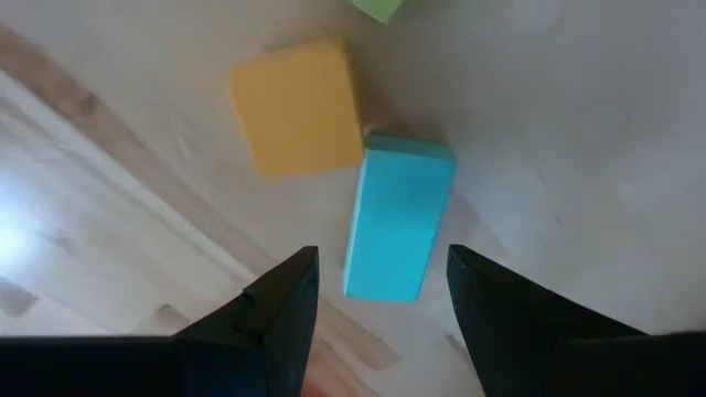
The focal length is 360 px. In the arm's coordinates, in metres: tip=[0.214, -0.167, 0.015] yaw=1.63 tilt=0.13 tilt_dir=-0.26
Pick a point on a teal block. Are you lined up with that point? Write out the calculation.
Teal block: at (397, 222)
Where the gripper would land: (386, 235)
Error right in the image ≈ 0.003 m
Error up in the image ≈ 0.006 m
Image right, in the arm's axes = (cos(yaw), sin(yaw)) = (cos(1.63), sin(1.63)) = (-0.059, 0.998)
Image up, in the arm's axes = (-sin(yaw), cos(yaw)) = (-0.998, -0.059)
Move = error right * image right + error up * image up = 0.003 * (-0.059, 0.998) + 0.006 * (-0.998, -0.059) = (-0.006, 0.003) m
Target = tip + move = (0.214, -0.167) + (-0.006, 0.003) = (0.208, -0.164) m
Distance to move = sqrt((-0.006)^2 + 0.003^2) = 0.007 m
Lined up (within 0.02 m)? 0.007 < 0.02, so yes
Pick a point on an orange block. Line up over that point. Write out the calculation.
Orange block: at (299, 105)
Where the gripper would land: (386, 235)
Error right in the image ≈ -0.024 m
Error up in the image ≈ 0.049 m
Image right, in the arm's axes = (cos(yaw), sin(yaw)) = (cos(1.63), sin(1.63)) = (-0.059, 0.998)
Image up, in the arm's axes = (-sin(yaw), cos(yaw)) = (-0.998, -0.059)
Move = error right * image right + error up * image up = -0.024 * (-0.059, 0.998) + 0.049 * (-0.998, -0.059) = (-0.047, -0.027) m
Target = tip + move = (0.214, -0.167) + (-0.047, -0.027) = (0.167, -0.194) m
Distance to move = sqrt((-0.047)^2 + (-0.027)^2) = 0.054 m
Lined up before the move (within 0.02 m)? 0.054 >= 0.02, so no
